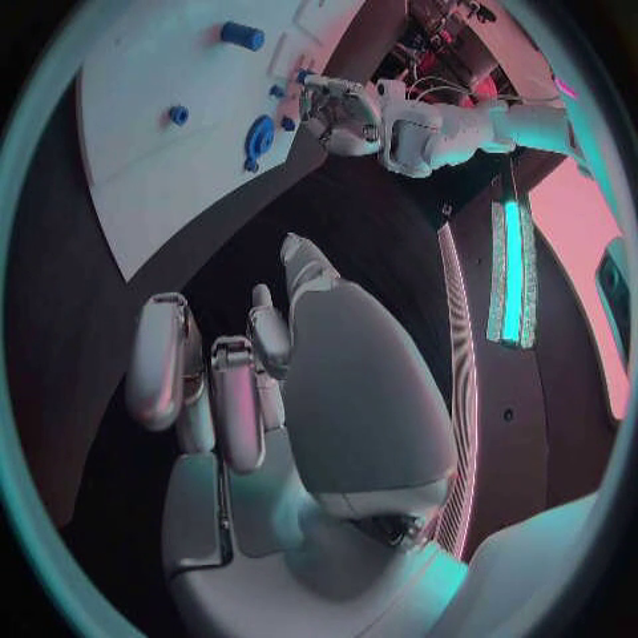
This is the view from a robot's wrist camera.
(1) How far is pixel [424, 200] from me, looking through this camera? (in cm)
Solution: 245.6 centimetres.
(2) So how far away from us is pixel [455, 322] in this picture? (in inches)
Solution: 56.6 inches.
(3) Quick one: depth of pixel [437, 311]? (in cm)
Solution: 145.0 centimetres.
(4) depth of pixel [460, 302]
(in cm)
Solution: 149.5 centimetres.
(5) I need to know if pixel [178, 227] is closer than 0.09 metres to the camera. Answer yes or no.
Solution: No.
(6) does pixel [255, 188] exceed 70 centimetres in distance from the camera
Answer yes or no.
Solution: No.
